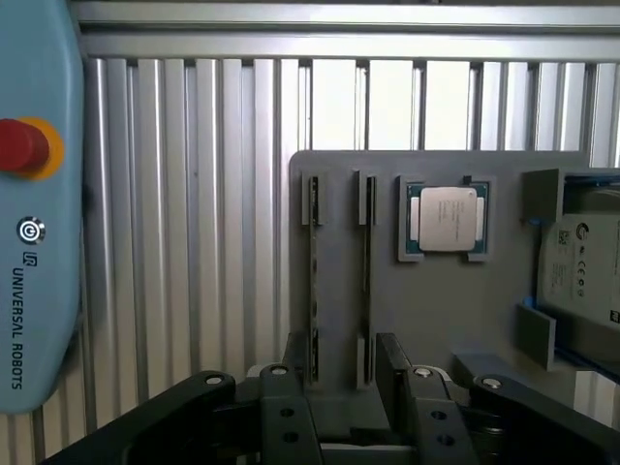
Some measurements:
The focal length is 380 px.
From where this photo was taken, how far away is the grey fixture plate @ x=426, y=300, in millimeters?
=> 269mm from the camera.
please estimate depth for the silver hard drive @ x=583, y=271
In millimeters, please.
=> 219mm from the camera.
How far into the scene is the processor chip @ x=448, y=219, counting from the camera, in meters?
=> Around 0.250m.
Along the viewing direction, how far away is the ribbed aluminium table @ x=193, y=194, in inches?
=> Somewhere near 10.8in.
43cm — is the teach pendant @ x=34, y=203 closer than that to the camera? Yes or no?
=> yes
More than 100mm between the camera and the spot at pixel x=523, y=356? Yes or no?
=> yes
